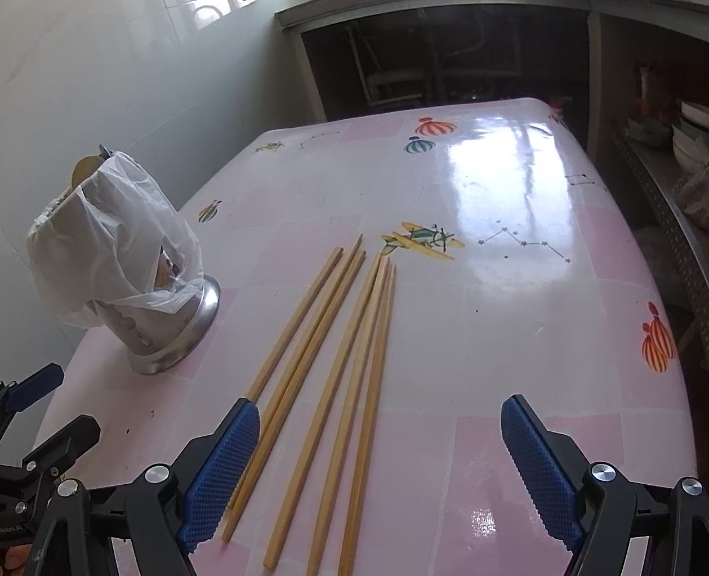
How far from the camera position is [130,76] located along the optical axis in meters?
0.546

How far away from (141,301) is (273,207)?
217 mm

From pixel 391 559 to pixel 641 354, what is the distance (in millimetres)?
185

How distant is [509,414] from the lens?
99mm

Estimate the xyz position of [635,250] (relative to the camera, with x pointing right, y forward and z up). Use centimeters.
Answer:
(23.0, 21.6, 3.7)

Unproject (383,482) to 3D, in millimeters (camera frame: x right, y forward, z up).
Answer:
(13, 158, -100)

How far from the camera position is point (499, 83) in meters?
1.122

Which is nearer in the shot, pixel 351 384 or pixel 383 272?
pixel 351 384

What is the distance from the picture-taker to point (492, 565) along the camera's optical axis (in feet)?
0.366

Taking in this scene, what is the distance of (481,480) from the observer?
0.472 feet

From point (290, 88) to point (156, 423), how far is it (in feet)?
3.900

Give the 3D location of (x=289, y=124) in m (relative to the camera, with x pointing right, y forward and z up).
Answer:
(-0.237, 1.115, 0.578)

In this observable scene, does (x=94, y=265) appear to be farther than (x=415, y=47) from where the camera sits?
No

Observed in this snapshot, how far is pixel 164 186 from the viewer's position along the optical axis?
27.90 inches

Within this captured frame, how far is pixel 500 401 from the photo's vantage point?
0.557 feet

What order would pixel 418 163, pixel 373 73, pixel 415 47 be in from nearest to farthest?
pixel 418 163
pixel 415 47
pixel 373 73

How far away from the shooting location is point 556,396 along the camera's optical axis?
0.160 metres

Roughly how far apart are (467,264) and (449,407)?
11.5 cm

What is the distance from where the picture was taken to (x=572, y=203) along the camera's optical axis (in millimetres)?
264

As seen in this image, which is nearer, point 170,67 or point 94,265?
point 94,265

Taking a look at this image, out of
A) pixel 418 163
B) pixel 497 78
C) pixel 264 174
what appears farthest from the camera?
pixel 497 78

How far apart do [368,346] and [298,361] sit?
49 millimetres

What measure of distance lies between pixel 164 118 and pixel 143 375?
0.679 m
